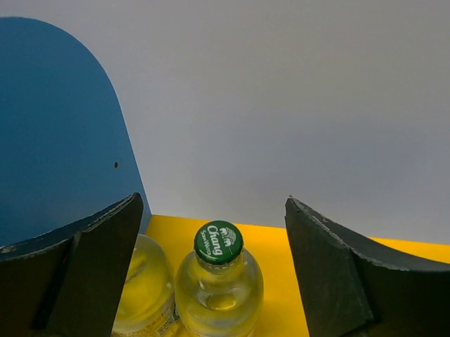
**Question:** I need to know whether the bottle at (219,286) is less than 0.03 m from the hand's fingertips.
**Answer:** nope

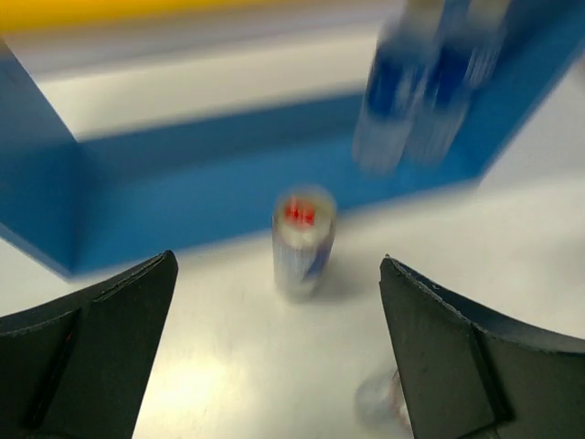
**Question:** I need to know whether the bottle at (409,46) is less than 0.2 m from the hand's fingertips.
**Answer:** nope

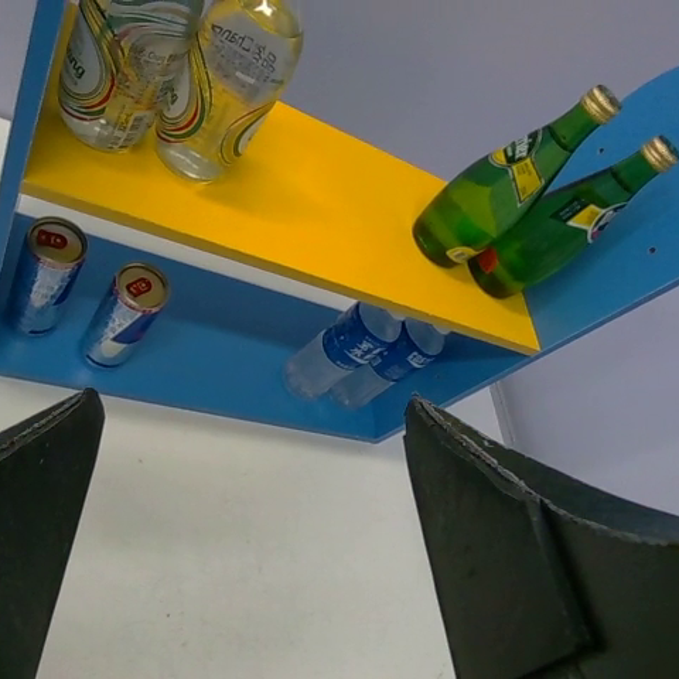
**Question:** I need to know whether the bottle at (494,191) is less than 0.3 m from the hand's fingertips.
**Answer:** nope

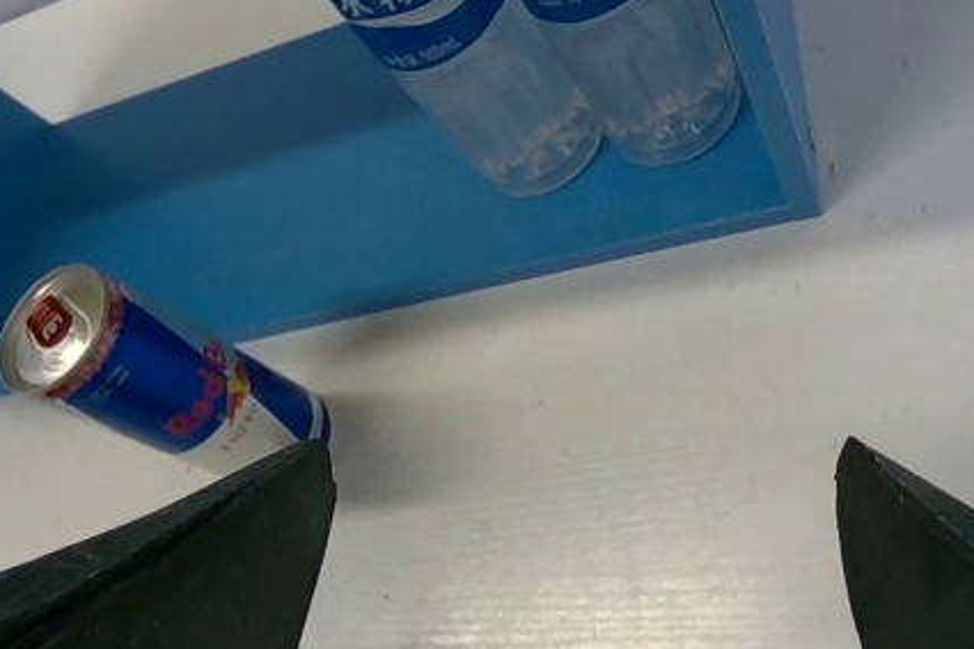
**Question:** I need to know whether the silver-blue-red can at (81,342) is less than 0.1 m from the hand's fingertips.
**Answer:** nope

